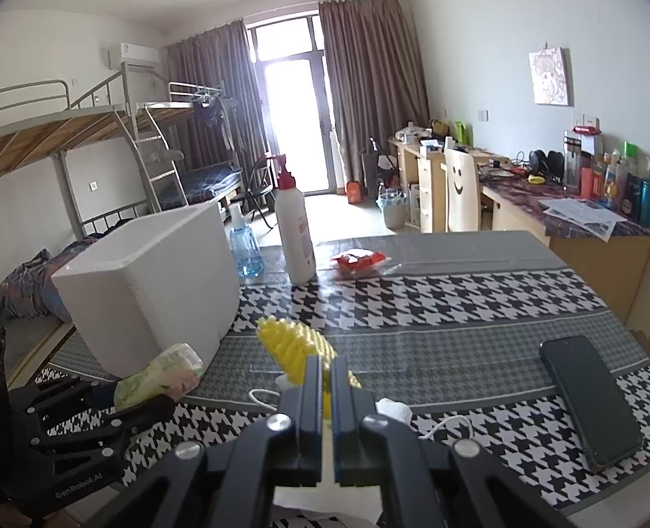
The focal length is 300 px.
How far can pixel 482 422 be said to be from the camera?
203 mm

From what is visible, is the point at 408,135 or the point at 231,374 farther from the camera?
the point at 408,135

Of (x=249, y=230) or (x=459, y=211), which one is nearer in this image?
(x=249, y=230)

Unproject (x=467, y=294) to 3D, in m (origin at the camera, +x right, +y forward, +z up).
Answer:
(0.196, 0.374, -0.040)

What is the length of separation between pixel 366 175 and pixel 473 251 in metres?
3.004

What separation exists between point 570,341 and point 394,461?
1.060 ft

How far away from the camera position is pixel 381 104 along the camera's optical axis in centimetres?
326.5

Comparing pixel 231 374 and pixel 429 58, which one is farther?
pixel 429 58

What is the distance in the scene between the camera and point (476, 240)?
0.519 metres

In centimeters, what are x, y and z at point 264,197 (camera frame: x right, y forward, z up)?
(-72.7, 345.4, 80.3)

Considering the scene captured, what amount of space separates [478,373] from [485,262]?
24.8cm

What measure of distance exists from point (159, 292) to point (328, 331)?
0.649 feet

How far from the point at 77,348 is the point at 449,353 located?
57.9 cm

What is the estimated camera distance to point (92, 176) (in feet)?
7.061

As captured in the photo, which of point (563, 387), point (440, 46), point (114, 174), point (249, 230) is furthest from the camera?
point (114, 174)

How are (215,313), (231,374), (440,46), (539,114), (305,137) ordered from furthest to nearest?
(305,137) > (440,46) > (539,114) > (215,313) > (231,374)

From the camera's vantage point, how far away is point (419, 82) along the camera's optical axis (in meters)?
3.066

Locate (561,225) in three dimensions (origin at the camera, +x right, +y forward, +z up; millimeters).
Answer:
(579, 549, 109)

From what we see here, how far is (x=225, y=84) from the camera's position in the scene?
321.9 cm

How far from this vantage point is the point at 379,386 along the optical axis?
263mm

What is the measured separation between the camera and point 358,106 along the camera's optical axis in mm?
3308

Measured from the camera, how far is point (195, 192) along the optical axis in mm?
2962

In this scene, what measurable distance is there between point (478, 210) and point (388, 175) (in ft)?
7.382
